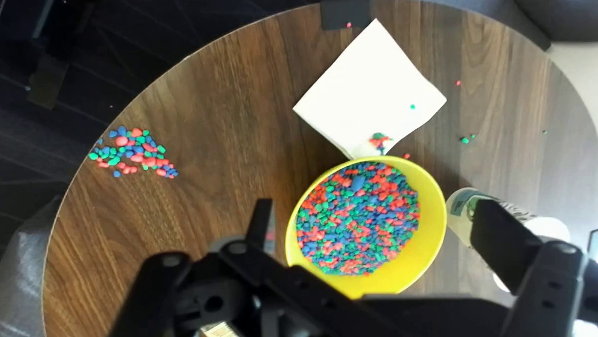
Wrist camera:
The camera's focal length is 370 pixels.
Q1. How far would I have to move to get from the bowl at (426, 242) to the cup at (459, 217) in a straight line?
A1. About 5.8 centimeters apart.

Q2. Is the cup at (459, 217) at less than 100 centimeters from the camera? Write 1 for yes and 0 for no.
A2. 1

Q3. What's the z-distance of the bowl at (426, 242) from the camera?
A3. 41.4 centimeters, roughly.

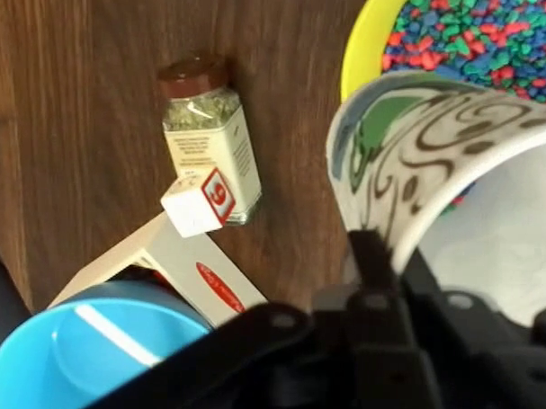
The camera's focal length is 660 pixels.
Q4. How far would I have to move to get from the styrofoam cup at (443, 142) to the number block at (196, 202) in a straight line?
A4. About 24.9 centimeters apart.

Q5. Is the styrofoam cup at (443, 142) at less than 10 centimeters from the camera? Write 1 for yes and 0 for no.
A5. 0

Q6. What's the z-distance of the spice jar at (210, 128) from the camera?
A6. 40.6 centimeters, roughly.

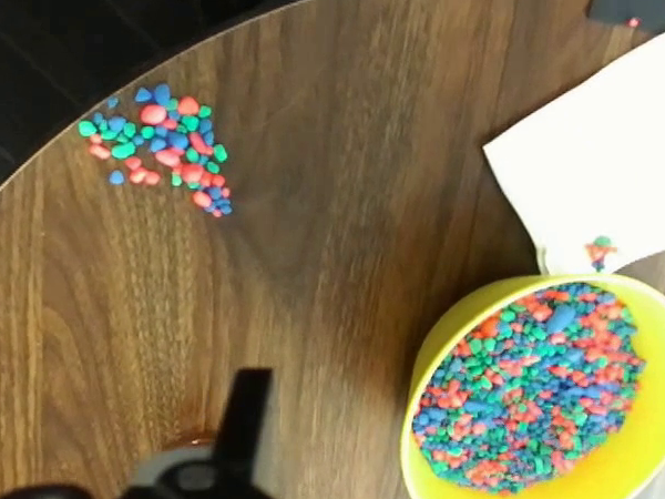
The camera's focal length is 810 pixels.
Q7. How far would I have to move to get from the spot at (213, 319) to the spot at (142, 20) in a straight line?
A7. About 107.7 centimeters apart.

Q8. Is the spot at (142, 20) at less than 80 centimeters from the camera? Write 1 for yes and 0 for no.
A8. 0

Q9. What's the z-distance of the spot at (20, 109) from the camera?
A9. 139.9 centimeters, roughly.

